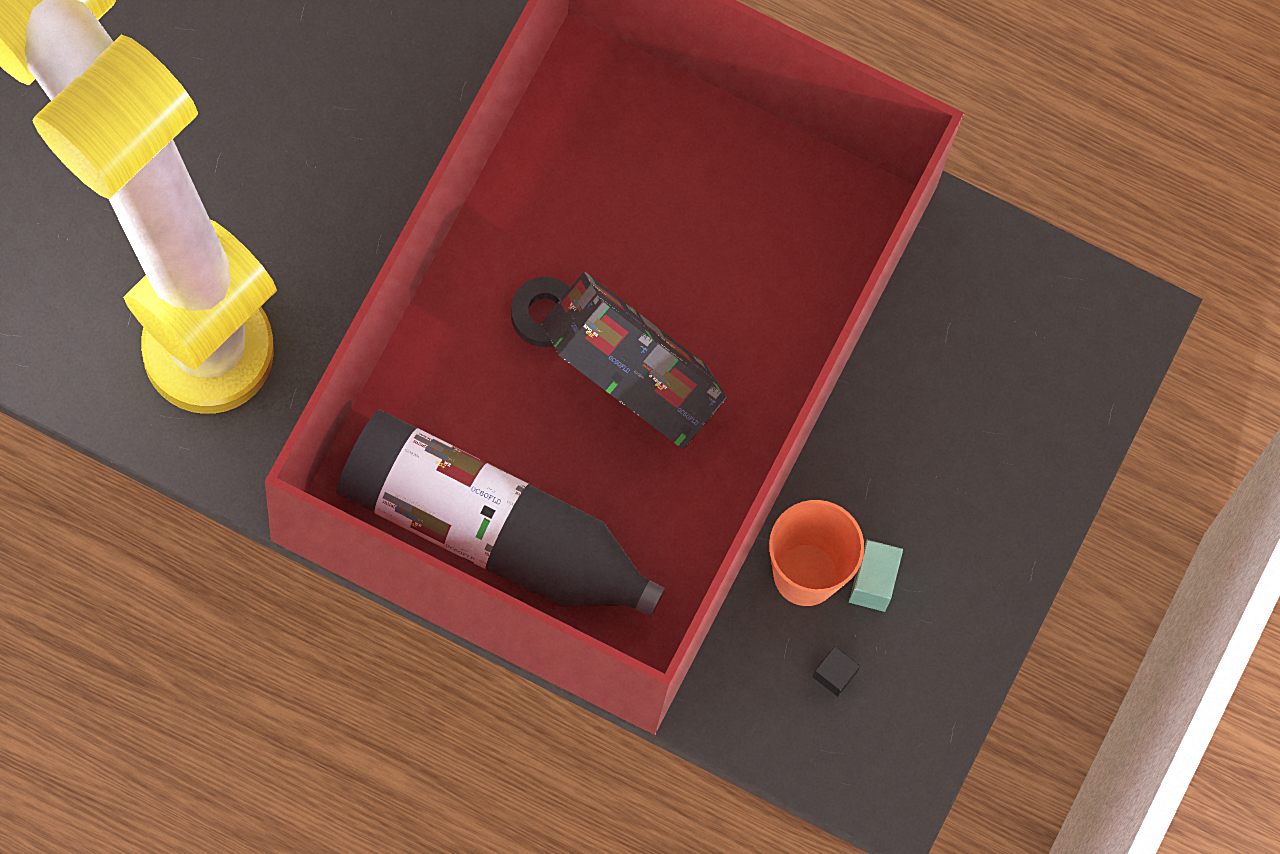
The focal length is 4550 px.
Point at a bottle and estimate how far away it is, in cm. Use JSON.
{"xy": [491, 518], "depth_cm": 415.8}
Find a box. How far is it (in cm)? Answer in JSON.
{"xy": [633, 360], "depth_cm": 415.8}
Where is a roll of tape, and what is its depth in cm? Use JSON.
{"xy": [526, 300], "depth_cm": 428.6}
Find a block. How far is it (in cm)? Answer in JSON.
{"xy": [836, 671], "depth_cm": 419.9}
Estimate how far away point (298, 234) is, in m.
4.314
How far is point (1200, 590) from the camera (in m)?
4.564
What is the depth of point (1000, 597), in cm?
425.7
